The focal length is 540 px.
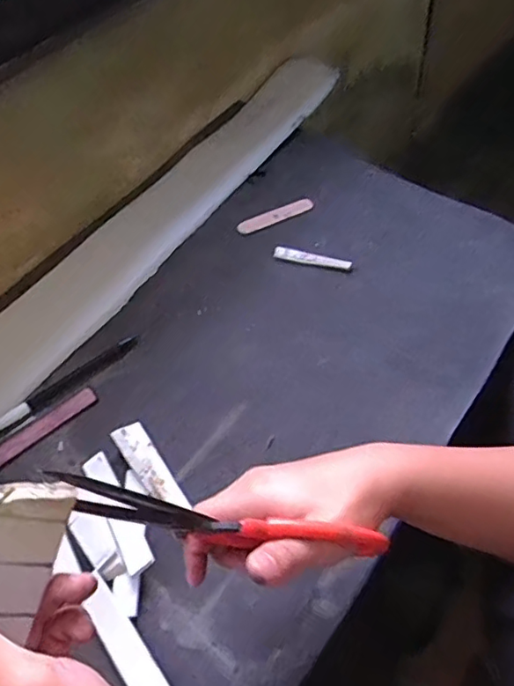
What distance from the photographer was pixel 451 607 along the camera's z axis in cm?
58.1

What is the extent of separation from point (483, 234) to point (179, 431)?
0.365 meters

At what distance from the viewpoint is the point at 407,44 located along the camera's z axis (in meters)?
1.092

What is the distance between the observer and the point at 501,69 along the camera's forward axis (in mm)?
1070

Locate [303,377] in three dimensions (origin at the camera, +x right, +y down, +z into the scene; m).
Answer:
(0.042, 0.031, 0.497)

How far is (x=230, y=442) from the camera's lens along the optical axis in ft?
1.564

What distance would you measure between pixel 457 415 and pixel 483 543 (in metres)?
0.119

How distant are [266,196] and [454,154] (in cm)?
94.0

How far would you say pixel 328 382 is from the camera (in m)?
0.493

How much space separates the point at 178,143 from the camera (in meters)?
0.678

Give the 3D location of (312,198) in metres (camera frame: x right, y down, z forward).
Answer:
(0.063, -0.165, 0.608)

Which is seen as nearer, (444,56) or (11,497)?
(11,497)

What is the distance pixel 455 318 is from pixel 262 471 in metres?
0.275

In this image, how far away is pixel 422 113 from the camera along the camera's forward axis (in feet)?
4.299

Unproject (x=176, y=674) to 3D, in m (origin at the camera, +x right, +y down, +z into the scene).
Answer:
(-0.054, 0.225, 0.391)

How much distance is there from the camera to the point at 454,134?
1352 millimetres

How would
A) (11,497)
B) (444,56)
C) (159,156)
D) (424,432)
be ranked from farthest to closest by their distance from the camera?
(444,56) > (159,156) > (424,432) > (11,497)

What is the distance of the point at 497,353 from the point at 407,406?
10.0cm

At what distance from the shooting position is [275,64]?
27.77 inches

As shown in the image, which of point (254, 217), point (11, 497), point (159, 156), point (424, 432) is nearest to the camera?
point (11, 497)

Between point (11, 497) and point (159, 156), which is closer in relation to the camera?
point (11, 497)

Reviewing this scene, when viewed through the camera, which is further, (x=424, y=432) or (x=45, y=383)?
(x=45, y=383)

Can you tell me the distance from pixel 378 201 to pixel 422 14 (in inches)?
26.69
